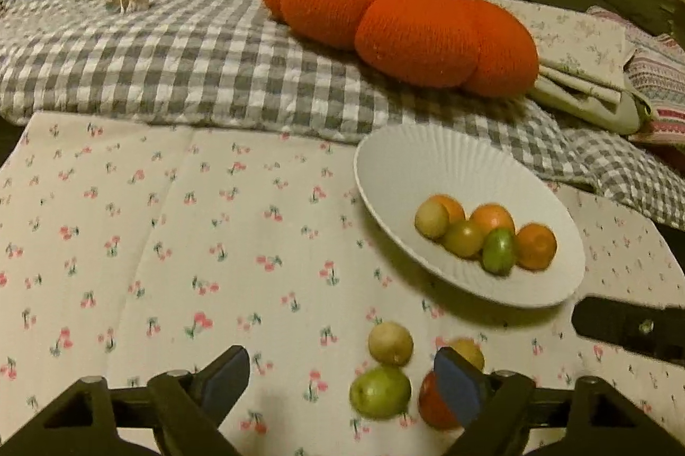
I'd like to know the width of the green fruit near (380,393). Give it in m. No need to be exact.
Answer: Maybe 0.03 m.
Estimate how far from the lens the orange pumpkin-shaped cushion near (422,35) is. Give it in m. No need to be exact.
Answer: 0.33 m.
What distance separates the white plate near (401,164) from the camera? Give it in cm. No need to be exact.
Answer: Maybe 34 cm.
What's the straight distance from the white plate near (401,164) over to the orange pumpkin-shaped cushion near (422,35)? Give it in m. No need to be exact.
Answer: approx 0.14 m
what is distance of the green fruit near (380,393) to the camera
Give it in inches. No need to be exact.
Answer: It's roughly 8 in from the lens.
